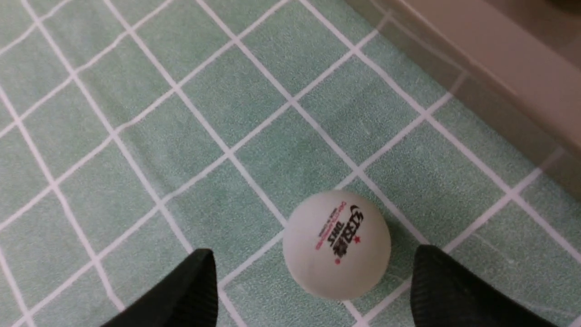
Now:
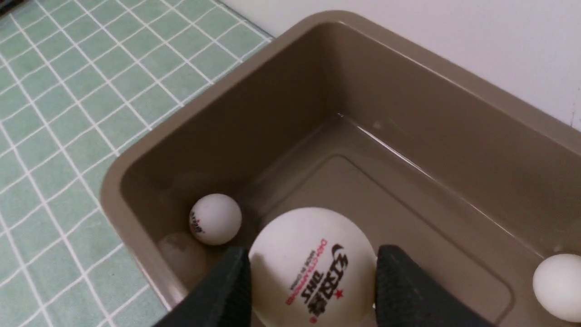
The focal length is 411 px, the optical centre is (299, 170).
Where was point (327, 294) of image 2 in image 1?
moved
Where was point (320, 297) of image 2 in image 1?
moved
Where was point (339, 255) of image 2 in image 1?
moved
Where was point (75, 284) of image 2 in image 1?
[58, 14]
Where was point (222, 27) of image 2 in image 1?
out of view
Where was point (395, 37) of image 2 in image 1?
out of view
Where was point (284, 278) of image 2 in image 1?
moved
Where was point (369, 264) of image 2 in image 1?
on the gripper
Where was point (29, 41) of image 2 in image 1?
out of view
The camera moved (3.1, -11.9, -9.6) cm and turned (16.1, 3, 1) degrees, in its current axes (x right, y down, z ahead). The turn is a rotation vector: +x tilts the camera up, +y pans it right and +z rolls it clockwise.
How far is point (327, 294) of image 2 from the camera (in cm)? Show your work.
In image 1: it moved, so can't triangulate
Estimated depth ≈ 11.7 cm
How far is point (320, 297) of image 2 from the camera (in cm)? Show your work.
In image 1: it moved, so can't triangulate
Estimated depth ≈ 11.6 cm
